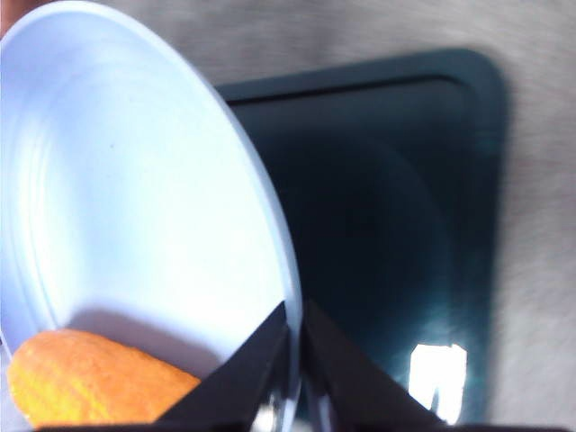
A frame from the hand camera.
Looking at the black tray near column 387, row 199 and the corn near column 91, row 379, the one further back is the black tray.
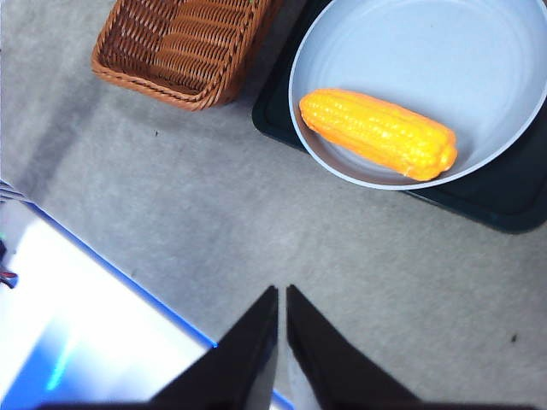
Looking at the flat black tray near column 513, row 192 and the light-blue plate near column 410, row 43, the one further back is the light-blue plate.
